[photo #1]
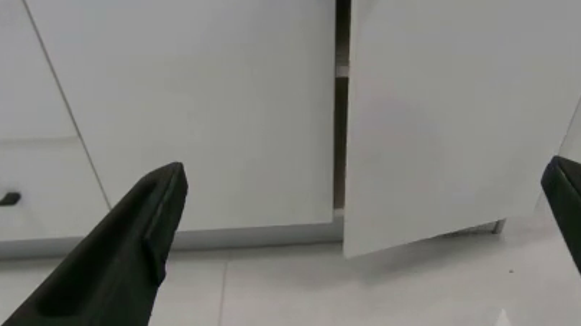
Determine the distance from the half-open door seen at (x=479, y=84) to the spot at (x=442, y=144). 11.3 centimeters
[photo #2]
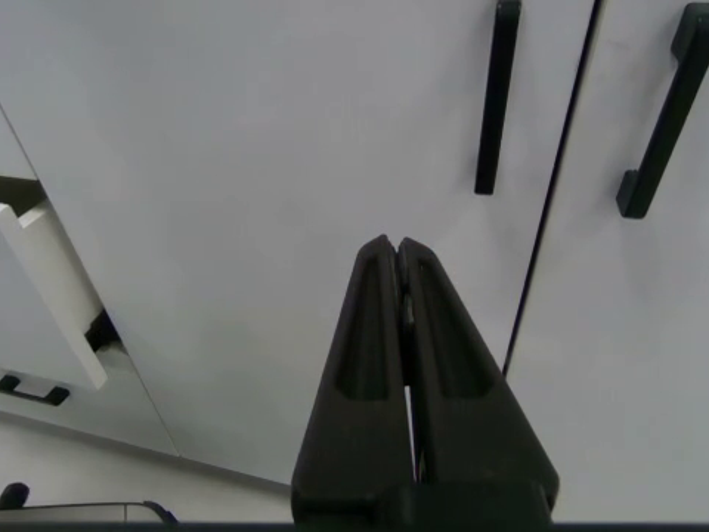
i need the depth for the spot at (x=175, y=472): 73.8 centimeters
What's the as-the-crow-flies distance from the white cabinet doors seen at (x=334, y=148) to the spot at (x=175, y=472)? 64.1 centimeters
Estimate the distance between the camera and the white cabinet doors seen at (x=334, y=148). 30.3 centimeters
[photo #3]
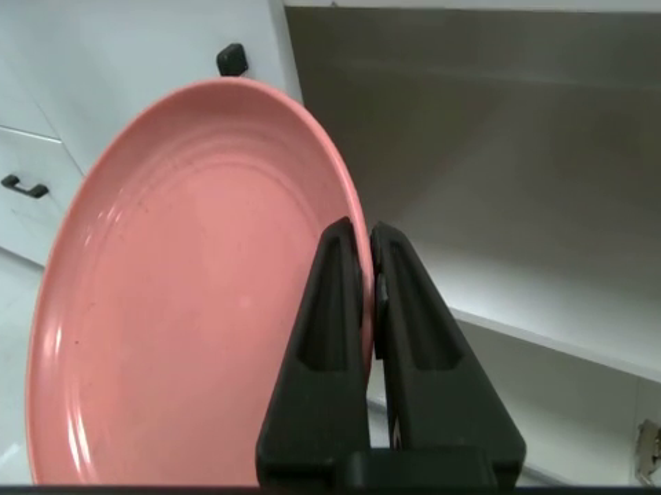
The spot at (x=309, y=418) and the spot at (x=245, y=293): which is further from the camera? the spot at (x=245, y=293)
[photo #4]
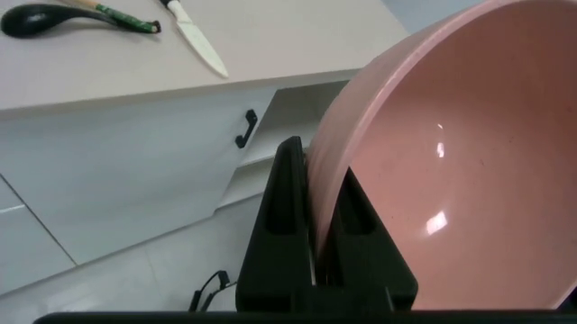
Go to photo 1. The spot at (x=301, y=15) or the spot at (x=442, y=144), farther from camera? the spot at (x=442, y=144)
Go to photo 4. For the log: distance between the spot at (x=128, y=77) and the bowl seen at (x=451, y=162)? 35.4 centimeters
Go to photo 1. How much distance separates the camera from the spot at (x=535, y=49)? 66.5 centimeters
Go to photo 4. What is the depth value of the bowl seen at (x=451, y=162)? 16.0 centimeters
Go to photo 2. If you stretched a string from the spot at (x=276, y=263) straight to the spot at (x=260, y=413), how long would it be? 22.8 centimeters
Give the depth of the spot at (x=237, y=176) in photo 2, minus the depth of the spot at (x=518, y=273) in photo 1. -52.8 centimeters
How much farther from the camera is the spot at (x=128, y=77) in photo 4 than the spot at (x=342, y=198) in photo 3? 23.3 centimeters
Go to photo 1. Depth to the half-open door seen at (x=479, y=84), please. 69.3 centimeters
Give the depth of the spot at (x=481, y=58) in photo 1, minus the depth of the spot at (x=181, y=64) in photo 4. 27.8 centimeters
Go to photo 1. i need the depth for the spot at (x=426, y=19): 64.0 centimeters
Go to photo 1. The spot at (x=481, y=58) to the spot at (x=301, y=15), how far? 26.4 centimeters
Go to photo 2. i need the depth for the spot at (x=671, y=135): 22.7 centimeters
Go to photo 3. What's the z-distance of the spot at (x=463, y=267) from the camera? 48.4 centimeters
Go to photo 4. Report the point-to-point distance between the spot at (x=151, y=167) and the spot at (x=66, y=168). 13.0 centimeters
